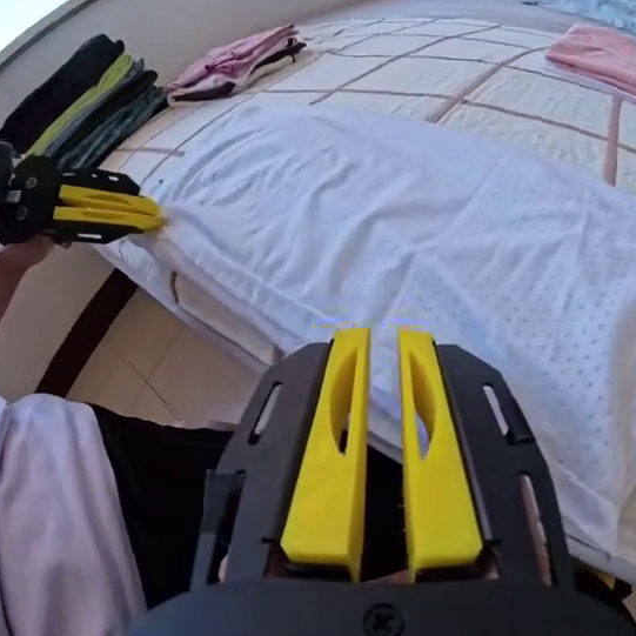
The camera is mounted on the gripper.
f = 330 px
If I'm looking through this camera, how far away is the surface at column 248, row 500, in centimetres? 6.6cm
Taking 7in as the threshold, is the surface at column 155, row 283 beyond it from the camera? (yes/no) yes
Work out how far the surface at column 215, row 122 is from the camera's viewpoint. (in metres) 0.513m
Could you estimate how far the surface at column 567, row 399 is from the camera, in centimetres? 13.6cm
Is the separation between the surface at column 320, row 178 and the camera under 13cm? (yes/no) no
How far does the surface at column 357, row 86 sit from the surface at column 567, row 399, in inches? 19.6in
